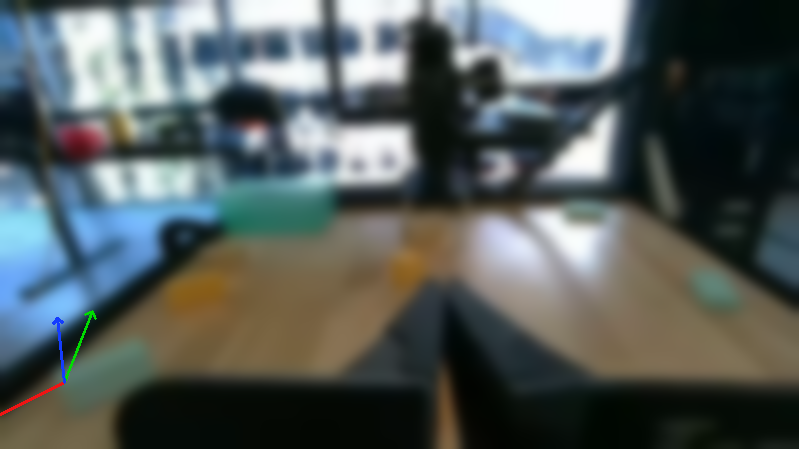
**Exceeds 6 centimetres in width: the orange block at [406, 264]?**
no

